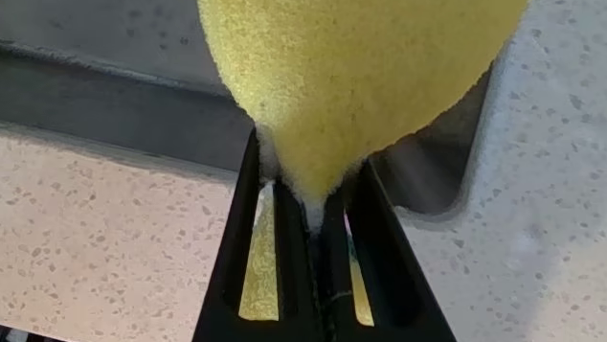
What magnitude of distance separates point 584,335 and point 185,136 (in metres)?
0.221

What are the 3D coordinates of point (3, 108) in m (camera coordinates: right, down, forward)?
(-0.163, -0.034, 0.318)

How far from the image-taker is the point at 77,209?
11.66 inches

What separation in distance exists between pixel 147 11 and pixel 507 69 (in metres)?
0.286

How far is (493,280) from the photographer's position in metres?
0.296

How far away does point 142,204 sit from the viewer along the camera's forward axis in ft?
0.966

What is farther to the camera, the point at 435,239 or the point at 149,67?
the point at 149,67

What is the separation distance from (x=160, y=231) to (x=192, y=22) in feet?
0.713

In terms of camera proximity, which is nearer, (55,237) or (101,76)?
(55,237)

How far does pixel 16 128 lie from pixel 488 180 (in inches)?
8.94

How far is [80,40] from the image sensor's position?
472mm

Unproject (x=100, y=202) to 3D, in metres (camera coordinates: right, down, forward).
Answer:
(-0.101, 0.016, 0.295)

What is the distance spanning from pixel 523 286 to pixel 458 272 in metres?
0.030

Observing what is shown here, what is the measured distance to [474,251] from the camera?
29.4cm

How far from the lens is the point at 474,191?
11.38 inches

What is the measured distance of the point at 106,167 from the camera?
29.2 cm

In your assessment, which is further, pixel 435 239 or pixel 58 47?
pixel 58 47

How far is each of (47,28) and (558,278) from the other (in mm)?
401

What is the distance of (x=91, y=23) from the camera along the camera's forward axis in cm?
46.7

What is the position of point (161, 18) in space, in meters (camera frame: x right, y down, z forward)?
(-0.109, -0.116, 0.461)

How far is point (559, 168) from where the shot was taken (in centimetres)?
28.6
